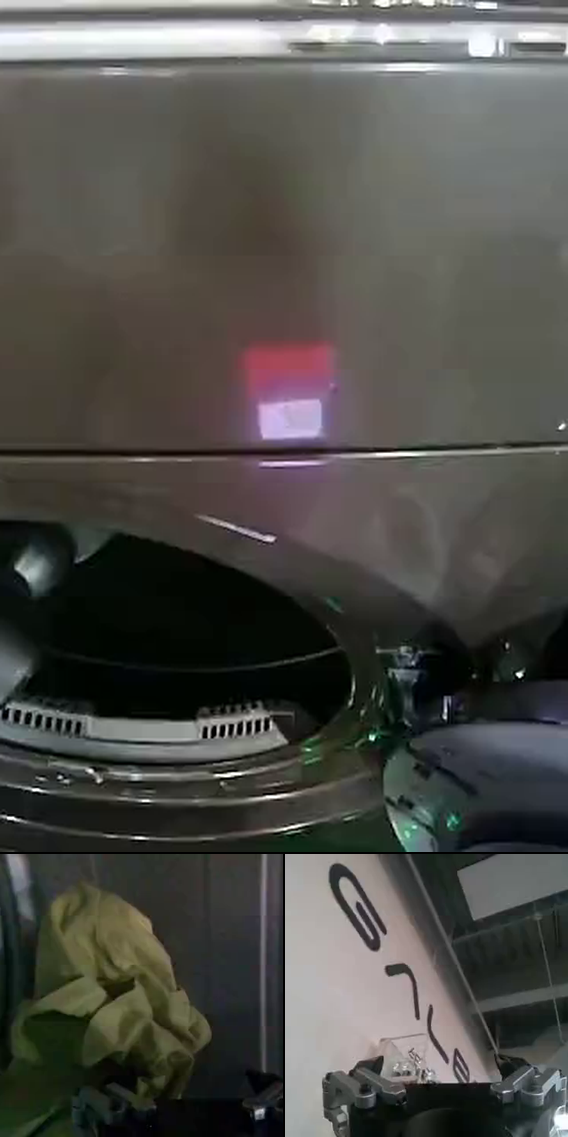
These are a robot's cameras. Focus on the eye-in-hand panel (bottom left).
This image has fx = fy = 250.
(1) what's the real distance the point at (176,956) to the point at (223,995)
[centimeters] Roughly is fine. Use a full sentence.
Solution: The real-world distance between the point at (176,956) and the point at (223,995) is approximately 5 cm.
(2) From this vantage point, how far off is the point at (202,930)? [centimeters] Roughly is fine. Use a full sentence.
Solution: Relative to the camera, the point at (202,930) sits at a depth of 19 cm.
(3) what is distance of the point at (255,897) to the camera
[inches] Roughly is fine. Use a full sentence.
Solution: The camera is separated from the point at (255,897) by 7 in.
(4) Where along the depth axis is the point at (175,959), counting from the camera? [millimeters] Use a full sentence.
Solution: The distance from the camera to the point at (175,959) is 198 mm.
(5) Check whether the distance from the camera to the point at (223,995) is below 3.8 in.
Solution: Nope.
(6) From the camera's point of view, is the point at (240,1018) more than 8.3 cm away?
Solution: Yep.
